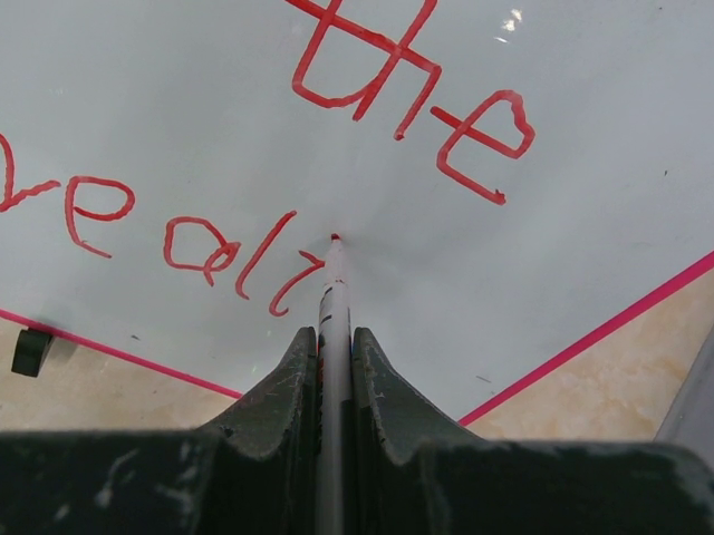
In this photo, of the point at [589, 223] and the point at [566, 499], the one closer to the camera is the point at [566, 499].
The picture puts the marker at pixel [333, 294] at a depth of 6.0 inches.
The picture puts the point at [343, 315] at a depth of 5.5 inches.
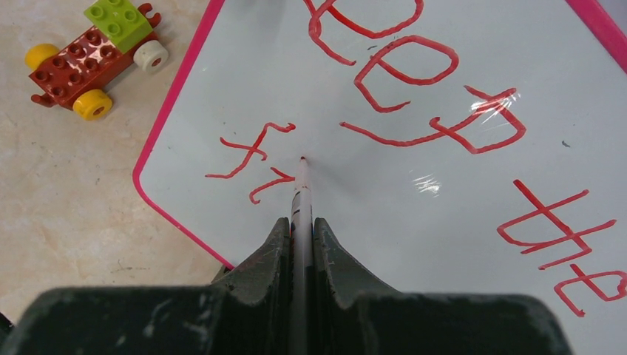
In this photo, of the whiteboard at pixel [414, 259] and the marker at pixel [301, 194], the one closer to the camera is the marker.
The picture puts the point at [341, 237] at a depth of 8.6 inches.
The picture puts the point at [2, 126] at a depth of 10.5 inches.
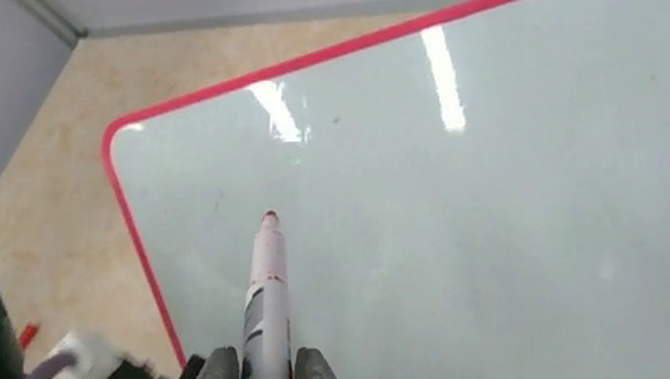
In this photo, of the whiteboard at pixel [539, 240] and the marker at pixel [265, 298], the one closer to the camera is the marker.
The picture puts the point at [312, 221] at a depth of 15.2 inches.
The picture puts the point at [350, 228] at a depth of 14.9 inches.
